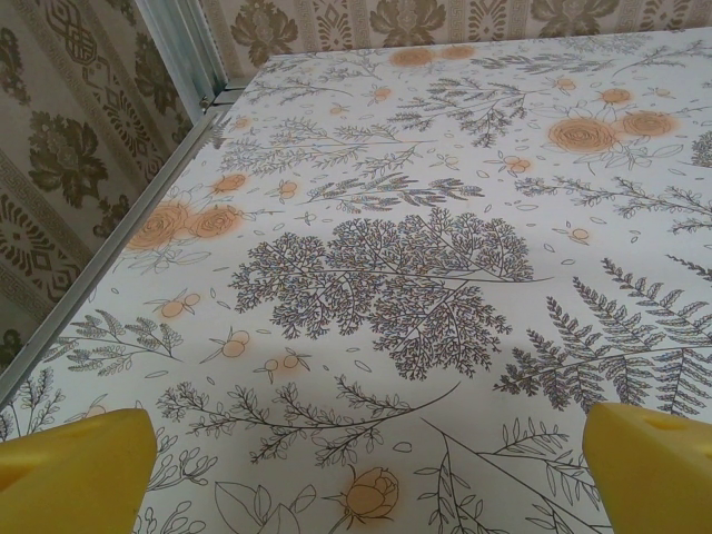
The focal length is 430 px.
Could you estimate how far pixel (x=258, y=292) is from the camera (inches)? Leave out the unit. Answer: 9.0
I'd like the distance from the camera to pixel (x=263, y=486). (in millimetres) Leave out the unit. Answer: 163
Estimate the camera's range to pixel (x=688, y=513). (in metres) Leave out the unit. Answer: 0.066
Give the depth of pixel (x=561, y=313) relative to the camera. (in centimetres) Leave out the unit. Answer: 19.4
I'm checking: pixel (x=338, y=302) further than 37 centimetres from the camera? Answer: Nope
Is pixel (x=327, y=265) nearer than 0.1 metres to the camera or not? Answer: Nope
